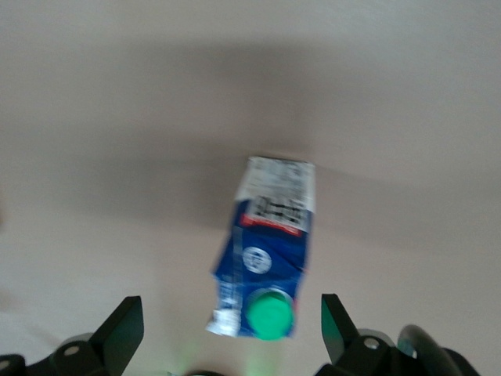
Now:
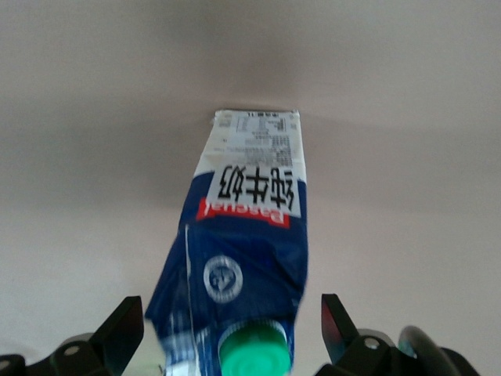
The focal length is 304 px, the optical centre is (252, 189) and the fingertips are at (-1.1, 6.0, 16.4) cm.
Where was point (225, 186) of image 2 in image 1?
[258, 208]
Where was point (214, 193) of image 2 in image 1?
[251, 211]
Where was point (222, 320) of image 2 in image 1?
[254, 283]
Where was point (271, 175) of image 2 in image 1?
[289, 204]
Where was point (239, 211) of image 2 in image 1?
[267, 223]
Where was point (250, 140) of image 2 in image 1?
[276, 180]
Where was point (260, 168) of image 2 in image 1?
[282, 200]
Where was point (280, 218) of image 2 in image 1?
[292, 230]
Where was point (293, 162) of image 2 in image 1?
[304, 198]
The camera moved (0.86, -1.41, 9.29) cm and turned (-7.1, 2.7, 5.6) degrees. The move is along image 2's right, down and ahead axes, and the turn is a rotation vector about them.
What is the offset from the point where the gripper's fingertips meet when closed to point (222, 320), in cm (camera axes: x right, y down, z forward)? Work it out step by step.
Match in image 1: (254, 283)
Lens distortion: small
Without the rotation = (254, 283) rotated by (7.1, -2.7, -5.6) degrees = (247, 243)
Shift in y = 243 − 320 = -77 px
Pixels from centre = 243 − 189 = 54 px
Depth = (focal length × move down − pixels from centre × move ahead) / shift = (304 × (-1.41) − 54 × 9.29) / (-77) = (-428.64 − 501.66) / (-77) = -930.3 / (-77) = 12.1 cm
Right of the camera = (x − centre x) × depth / focal length = (222 − 252) × 12.1 / 304 = -1.2 cm
Down from the camera = (y − centre y) × depth / focal length = (320 − 189) × 12.1 / 304 = 5.2 cm
From the fingertips = (right, down, depth) − fingertips = (-1.2, 5.2, 12.1) − (-1.1, 6.0, 16.4) = (-0.1, -0.8, -4.3) cm
Would the fingertips close on that exact spot? maybe
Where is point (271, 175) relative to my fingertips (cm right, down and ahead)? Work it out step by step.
Match in image 1: (289, 204)
Lens distortion: small, but there's too little parallax to triangulate reliably
Depth by eye ≈ 17.8 cm
Right of the camera = (x − centre x) × depth / focal length = (271 − 252) × 17.8 / 304 = 1.1 cm
Down from the camera = (y − centre y) × depth / focal length = (175 − 189) × 17.8 / 304 = -0.8 cm
From the fingertips = (right, down, depth) − fingertips = (1.1, -0.8, 17.8) − (-1.1, 6.0, 16.4) = (2.2, -6.8, 1.4) cm
Would the fingertips close on that exact spot? no
